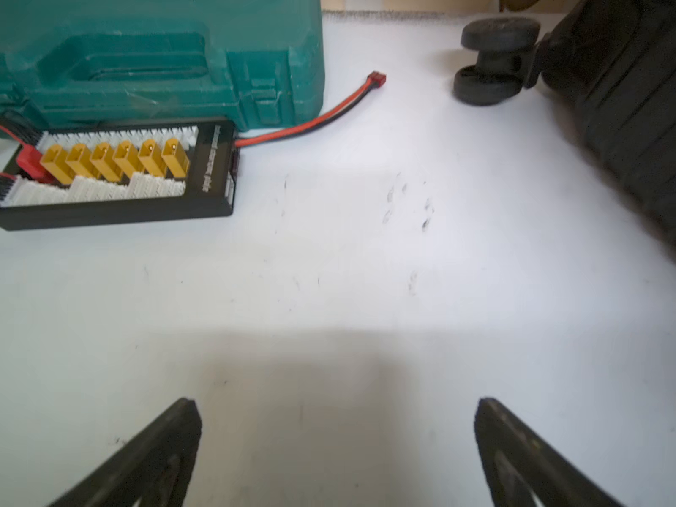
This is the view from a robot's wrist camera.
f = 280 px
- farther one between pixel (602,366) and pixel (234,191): pixel (234,191)
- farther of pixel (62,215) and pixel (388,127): pixel (388,127)
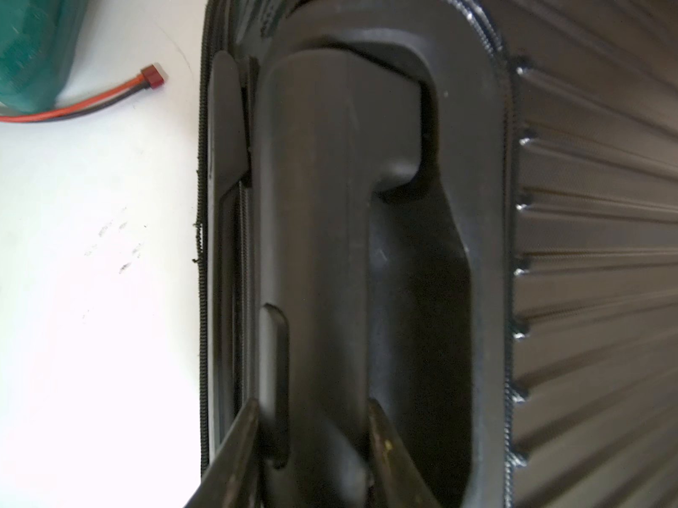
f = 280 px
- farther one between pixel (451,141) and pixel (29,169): pixel (29,169)
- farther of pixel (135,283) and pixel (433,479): pixel (135,283)
